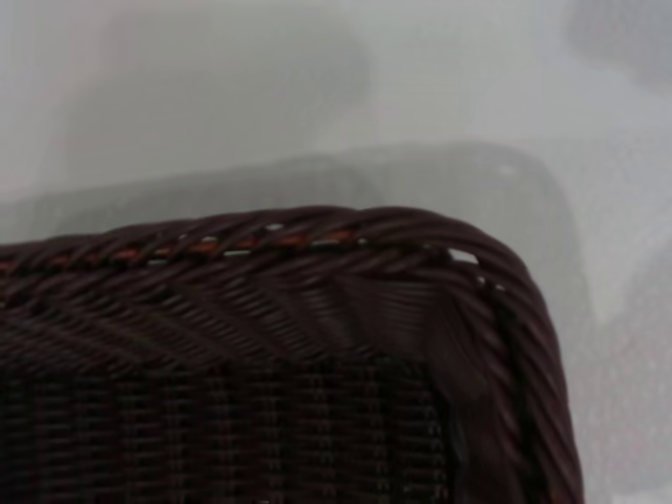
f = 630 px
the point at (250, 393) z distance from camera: 24.7 centimetres
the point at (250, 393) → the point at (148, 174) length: 10.4 centimetres
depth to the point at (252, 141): 26.5 centimetres
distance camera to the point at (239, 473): 24.6 centimetres
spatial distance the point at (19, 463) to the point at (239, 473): 8.5 centimetres
